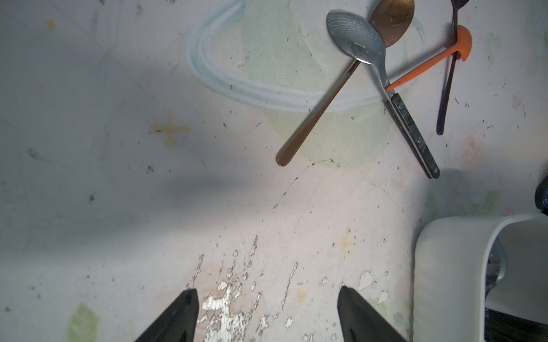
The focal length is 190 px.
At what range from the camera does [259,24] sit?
156 millimetres

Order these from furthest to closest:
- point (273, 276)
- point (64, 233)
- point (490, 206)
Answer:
point (490, 206) → point (273, 276) → point (64, 233)

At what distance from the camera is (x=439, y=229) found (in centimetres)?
20.8

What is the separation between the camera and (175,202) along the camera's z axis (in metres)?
0.139

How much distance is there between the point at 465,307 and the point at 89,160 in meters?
0.321

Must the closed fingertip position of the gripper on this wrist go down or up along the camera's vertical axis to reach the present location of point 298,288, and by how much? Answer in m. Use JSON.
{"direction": "down", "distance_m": 0.045}

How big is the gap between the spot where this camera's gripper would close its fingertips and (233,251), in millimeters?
66

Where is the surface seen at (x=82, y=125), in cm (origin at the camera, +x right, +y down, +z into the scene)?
(-11.7, -3.1, 11.9)

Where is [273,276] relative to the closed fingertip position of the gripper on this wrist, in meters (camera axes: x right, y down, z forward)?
(0.003, 0.030, 0.072)

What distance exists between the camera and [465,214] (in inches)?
10.49

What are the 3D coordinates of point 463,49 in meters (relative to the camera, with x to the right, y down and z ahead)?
(0.235, -0.147, 0.233)

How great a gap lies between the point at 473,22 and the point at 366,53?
218 millimetres

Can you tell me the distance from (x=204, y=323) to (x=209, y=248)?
5.4 centimetres

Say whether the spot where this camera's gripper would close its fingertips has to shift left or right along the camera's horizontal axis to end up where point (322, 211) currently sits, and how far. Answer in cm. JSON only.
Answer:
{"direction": "right", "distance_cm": 5.0}

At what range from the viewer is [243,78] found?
6.03 inches

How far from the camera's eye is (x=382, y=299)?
21.3 centimetres

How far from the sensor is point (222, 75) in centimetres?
14.8

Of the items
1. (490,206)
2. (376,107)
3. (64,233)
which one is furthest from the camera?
(490,206)

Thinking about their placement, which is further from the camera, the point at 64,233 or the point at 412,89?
the point at 412,89

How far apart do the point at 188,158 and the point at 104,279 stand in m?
0.091

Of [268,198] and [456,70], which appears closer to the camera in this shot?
[268,198]

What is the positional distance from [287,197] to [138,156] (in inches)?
4.57

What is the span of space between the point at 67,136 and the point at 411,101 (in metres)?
0.311

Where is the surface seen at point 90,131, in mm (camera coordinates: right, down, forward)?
(-113, -28, 121)

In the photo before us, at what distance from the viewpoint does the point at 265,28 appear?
0.158 meters

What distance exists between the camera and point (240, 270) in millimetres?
157

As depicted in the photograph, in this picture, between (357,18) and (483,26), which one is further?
(483,26)
